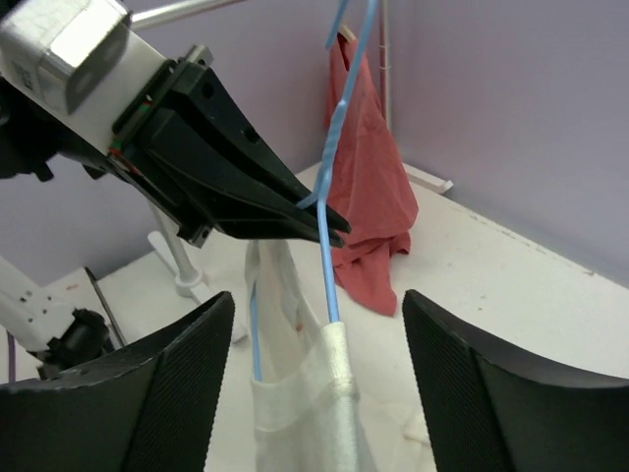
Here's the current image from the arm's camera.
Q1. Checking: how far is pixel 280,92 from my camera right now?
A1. approximately 91 centimetres

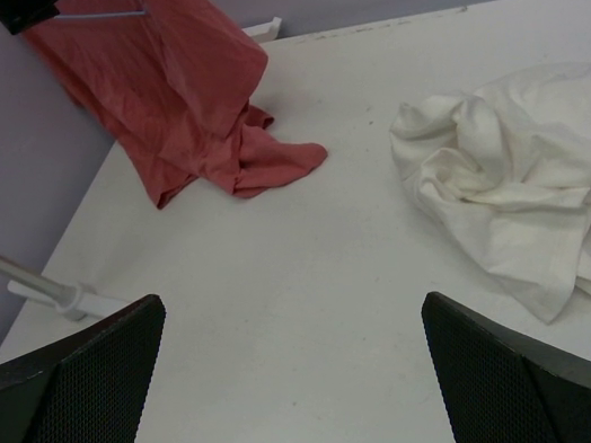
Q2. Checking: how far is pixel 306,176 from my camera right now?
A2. approximately 62 centimetres

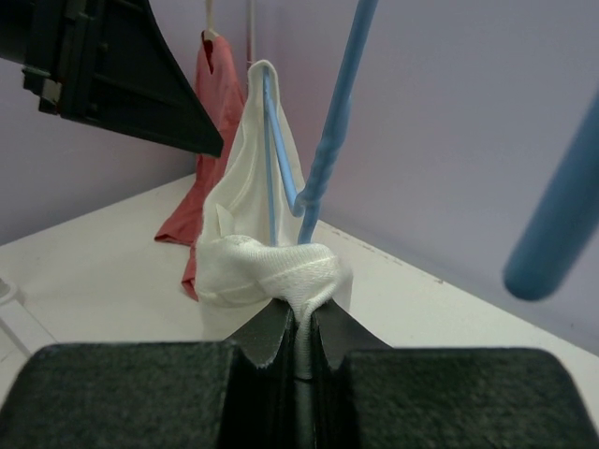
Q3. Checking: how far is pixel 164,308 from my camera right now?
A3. approximately 58 centimetres

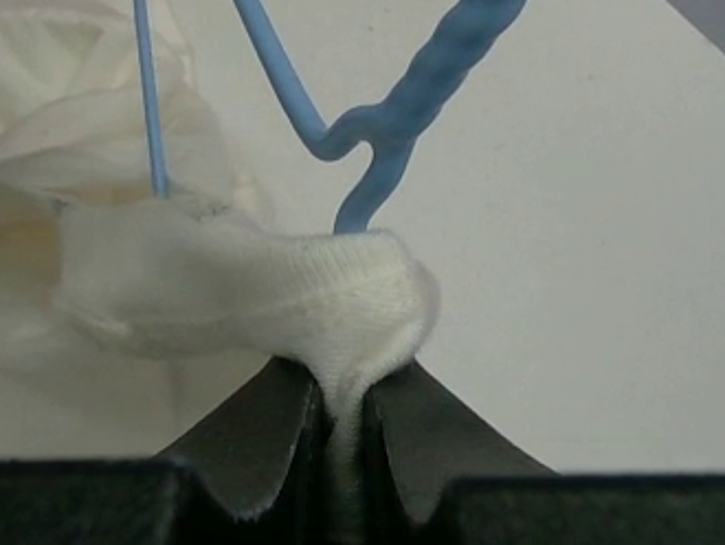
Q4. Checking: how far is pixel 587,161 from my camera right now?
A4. approximately 57 centimetres

